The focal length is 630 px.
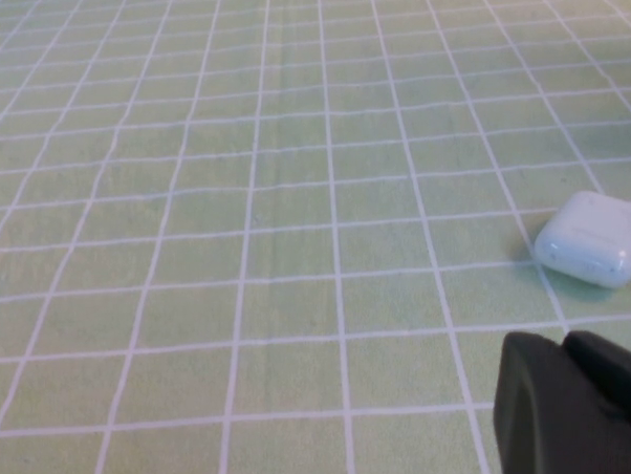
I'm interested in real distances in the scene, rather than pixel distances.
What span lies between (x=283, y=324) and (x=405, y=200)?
0.117 m

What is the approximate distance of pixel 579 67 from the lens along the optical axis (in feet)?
1.611

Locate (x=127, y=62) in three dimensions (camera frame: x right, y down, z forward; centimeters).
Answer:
(-15.8, -14.7, 54.1)

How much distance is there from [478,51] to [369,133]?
0.148 meters

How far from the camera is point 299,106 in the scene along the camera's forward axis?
18.48 inches

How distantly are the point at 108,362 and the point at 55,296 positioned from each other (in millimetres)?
60

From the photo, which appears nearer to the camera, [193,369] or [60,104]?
[193,369]

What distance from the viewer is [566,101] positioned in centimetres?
45.4

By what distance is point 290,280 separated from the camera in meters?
0.331

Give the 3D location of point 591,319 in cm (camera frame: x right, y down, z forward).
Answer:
(13.0, 3.9, 30.2)

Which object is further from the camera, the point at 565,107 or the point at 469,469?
the point at 565,107

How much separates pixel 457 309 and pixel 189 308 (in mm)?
133

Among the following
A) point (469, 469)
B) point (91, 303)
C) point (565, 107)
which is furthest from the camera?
point (565, 107)

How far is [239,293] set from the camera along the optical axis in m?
0.326

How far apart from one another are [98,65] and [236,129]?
17.0 centimetres

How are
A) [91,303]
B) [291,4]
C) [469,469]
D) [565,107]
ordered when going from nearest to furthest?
[469,469] < [91,303] < [565,107] < [291,4]

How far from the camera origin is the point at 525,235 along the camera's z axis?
348 mm

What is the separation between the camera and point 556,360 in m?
0.099

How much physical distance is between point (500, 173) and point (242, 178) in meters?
0.160

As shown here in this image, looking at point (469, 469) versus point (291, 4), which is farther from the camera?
point (291, 4)

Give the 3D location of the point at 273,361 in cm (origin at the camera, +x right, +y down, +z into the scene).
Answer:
(-2.0, 5.7, 29.1)

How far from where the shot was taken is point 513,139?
0.420 meters

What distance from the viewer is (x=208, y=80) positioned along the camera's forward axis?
0.509m
